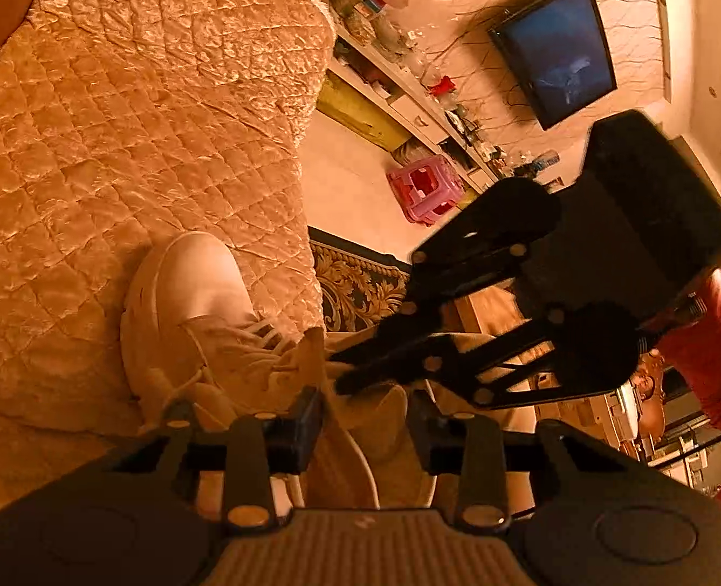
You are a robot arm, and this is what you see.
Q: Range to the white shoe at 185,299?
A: Depth: 0.283 meters.
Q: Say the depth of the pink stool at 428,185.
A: 1.889 meters, roughly.
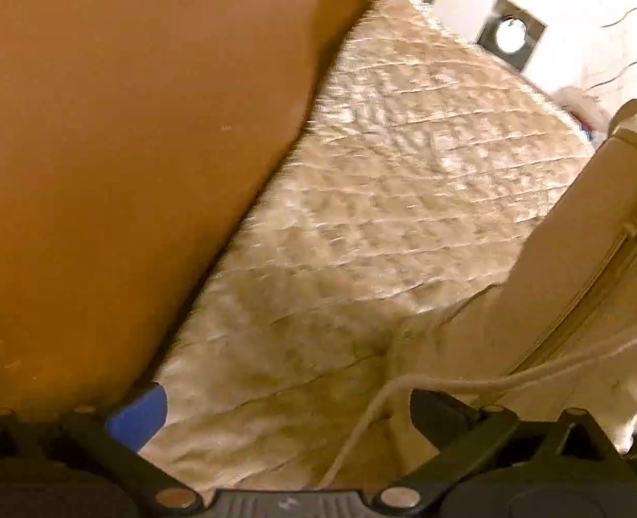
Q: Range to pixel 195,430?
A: Depth: 0.173 meters.
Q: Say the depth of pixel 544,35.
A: 1.214 meters, roughly.
